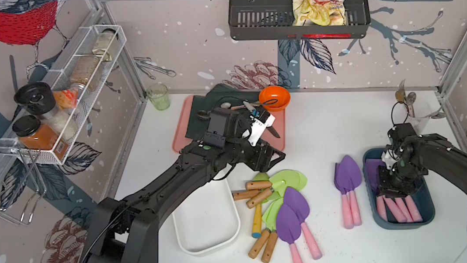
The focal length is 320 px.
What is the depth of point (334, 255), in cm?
84.4
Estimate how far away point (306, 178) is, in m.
0.996
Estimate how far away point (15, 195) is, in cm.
69.8
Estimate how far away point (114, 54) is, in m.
0.895
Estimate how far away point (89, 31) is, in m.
0.900
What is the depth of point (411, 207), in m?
0.903
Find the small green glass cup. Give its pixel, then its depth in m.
(158, 92), 1.180 m
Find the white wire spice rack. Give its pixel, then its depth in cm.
(51, 138), 64.2 cm
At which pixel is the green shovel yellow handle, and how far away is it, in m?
(256, 232), 0.849 m
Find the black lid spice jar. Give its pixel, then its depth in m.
(37, 97), 0.629 m
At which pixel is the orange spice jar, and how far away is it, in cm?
(32, 133), 60.2 cm
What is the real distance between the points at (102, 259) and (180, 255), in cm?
39.4
